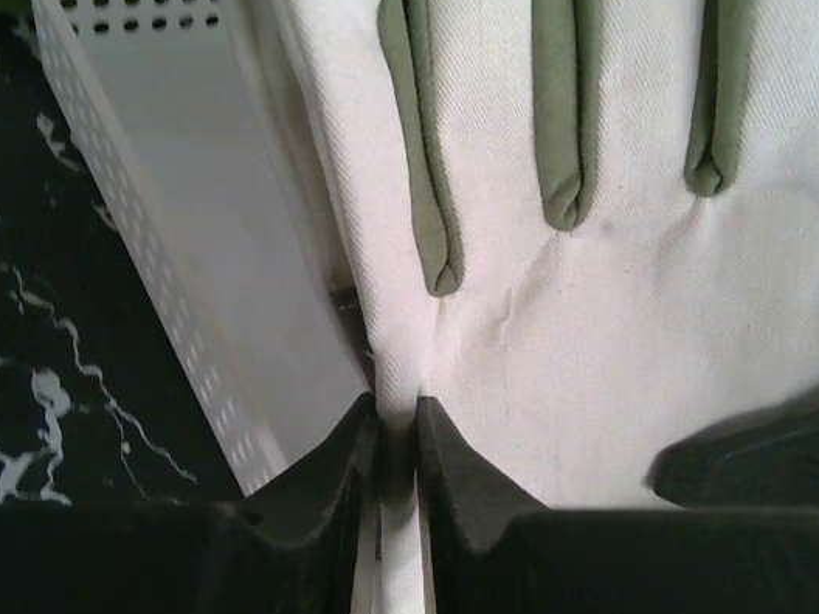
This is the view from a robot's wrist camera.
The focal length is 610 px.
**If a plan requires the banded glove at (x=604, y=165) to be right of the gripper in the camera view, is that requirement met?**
Yes.

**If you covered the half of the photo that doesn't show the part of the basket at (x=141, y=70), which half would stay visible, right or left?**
Left.

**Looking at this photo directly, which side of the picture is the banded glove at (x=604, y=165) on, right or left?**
Right.

